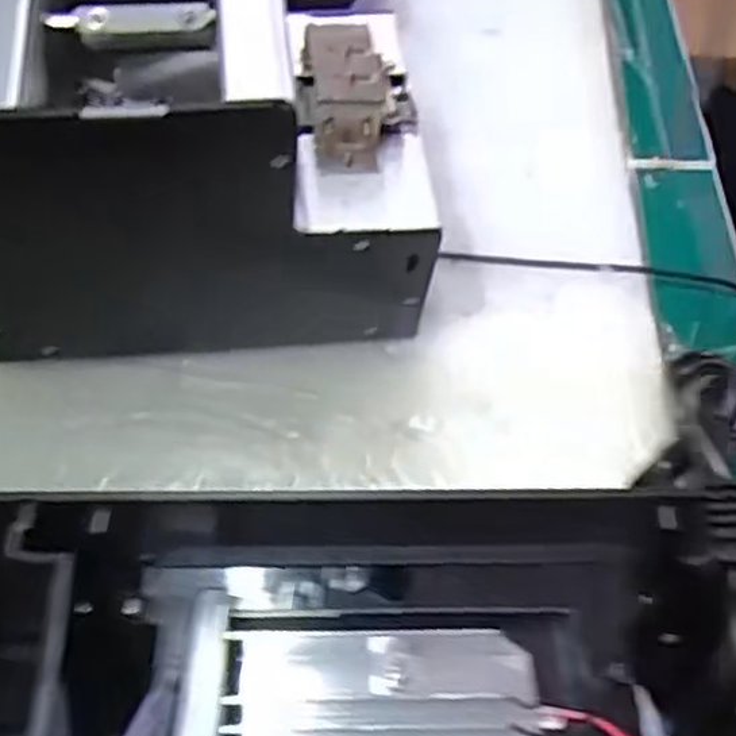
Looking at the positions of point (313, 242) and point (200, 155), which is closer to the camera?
point (200, 155)

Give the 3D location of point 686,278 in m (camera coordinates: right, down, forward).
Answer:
(0.146, -0.041, 0.419)

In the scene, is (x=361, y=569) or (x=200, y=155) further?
(x=200, y=155)

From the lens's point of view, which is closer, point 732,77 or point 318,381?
point 318,381

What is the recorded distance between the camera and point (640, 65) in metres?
0.49

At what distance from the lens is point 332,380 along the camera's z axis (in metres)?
0.38

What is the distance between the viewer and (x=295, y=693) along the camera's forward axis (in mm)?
227

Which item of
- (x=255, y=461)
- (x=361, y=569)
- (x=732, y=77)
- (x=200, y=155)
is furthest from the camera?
(x=732, y=77)

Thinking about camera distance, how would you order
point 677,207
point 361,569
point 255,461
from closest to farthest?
point 361,569 → point 255,461 → point 677,207

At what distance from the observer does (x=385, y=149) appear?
346 mm

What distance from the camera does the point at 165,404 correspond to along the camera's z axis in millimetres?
367

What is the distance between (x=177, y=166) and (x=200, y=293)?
0.232 feet

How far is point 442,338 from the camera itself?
39.2cm

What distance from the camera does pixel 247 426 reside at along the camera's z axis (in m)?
0.37

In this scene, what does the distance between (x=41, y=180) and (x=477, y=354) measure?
0.639ft

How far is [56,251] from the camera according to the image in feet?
1.01

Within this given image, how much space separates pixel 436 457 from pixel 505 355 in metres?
0.06

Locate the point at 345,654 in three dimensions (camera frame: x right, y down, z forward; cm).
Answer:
(-0.6, 7.3, 23.1)

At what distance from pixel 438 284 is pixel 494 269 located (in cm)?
2.8

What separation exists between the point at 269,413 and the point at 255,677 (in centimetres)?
15.4

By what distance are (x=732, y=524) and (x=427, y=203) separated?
0.17m

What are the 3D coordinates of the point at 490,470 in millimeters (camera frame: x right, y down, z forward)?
(48, 40, 356)

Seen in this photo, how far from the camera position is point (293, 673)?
22.9 centimetres
